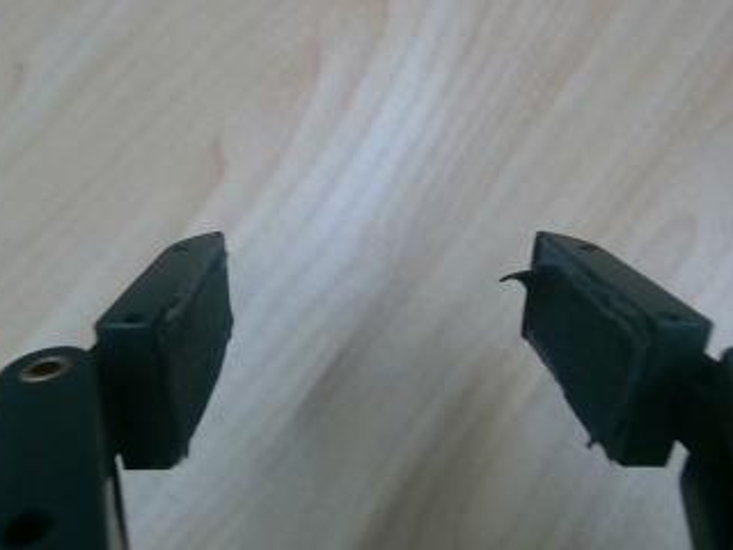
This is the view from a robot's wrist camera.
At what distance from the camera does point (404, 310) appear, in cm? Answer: 14.0cm
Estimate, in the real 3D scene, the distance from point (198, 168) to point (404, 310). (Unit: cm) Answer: 8.1cm
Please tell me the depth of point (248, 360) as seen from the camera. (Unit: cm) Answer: 13.8cm
